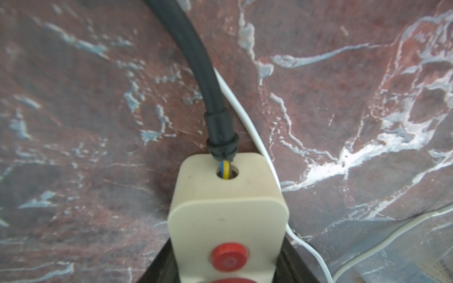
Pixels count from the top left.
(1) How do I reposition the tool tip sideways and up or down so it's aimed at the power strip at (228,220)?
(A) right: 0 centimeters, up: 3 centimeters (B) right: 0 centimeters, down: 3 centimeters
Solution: (A)
